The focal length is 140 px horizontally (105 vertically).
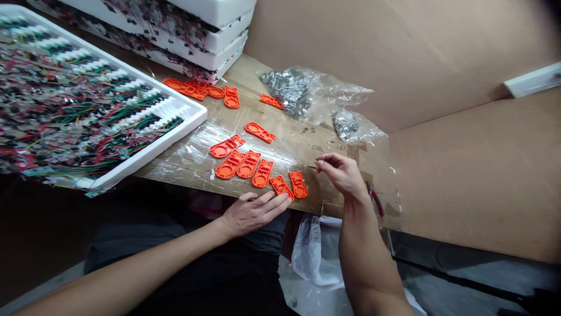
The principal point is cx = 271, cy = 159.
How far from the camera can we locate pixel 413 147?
2.019 ft

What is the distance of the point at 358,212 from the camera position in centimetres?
30.1

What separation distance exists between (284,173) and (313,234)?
1.272 ft

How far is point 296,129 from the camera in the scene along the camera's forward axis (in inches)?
17.68

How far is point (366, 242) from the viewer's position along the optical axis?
0.950 feet

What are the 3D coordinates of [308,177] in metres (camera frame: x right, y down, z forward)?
(0.109, 0.071, 0.404)

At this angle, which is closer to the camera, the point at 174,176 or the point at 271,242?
the point at 174,176

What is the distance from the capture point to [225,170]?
0.303m

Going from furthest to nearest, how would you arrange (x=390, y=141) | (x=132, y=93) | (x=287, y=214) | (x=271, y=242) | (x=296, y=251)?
(x=390, y=141)
(x=296, y=251)
(x=287, y=214)
(x=271, y=242)
(x=132, y=93)

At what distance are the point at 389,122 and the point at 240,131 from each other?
765 millimetres

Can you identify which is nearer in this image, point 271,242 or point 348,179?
point 348,179

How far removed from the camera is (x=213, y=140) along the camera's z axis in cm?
31.8

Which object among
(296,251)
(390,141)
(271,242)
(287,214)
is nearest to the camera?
(271,242)

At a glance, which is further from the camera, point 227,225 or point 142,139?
point 227,225

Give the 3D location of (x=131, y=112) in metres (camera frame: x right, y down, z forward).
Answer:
(-0.246, -0.110, 0.244)

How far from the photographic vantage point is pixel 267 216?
294 mm

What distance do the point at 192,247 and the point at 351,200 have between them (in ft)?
1.120

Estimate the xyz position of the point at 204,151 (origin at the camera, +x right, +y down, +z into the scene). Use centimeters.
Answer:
(-14.4, -2.3, 30.2)

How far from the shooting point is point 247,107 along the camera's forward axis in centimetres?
39.5

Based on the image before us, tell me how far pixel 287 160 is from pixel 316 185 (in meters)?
0.130

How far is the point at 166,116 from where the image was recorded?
10.65 inches

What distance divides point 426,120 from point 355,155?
0.434m

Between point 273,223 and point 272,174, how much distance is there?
0.597ft
